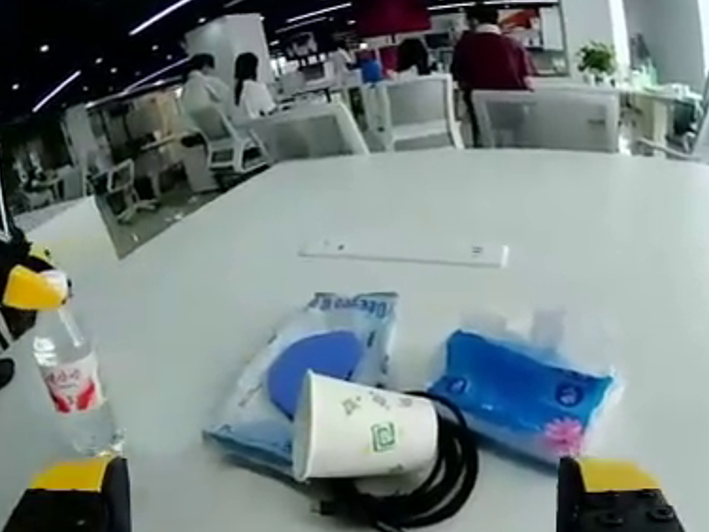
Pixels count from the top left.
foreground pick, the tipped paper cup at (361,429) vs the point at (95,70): The tipped paper cup at (361,429)
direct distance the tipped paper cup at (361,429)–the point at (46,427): 41.7 cm
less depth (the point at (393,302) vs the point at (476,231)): The point at (393,302)
